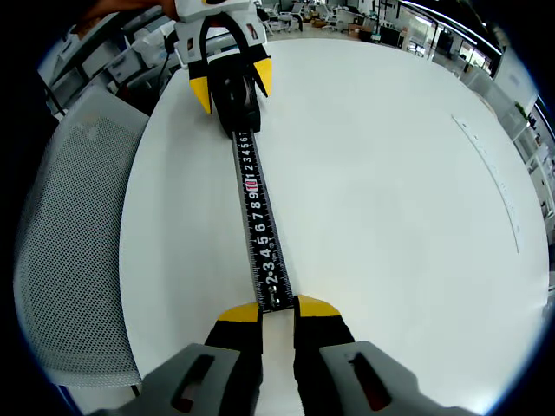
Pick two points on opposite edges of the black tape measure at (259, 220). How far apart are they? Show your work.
Actual size ≈ 2.2 cm
Edges: (245, 224), (272, 217)
Size in pixels = √((272 − 245)² + (224 − 217)²) = 28 px
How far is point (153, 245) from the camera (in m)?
0.152
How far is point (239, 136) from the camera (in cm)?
17.7
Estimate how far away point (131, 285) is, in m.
0.136
